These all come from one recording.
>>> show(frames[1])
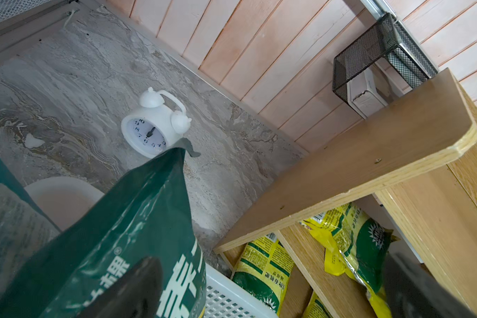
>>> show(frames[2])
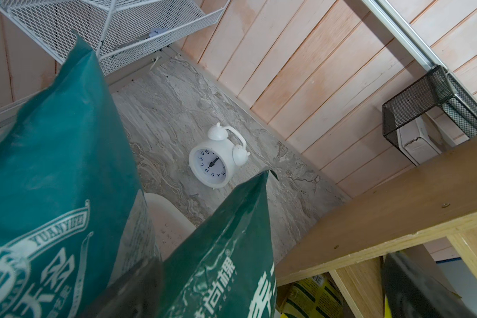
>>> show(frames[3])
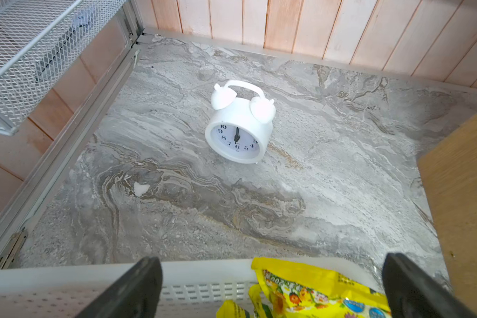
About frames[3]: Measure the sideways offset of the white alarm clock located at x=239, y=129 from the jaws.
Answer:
Left: 4.5 centimeters.
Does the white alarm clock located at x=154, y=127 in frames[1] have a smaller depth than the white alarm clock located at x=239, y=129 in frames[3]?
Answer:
No.
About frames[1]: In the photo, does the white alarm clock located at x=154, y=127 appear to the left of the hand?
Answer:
Yes.
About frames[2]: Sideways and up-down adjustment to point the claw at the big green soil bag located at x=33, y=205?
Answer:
Left: 10.8 centimeters, then up: 1.1 centimeters.
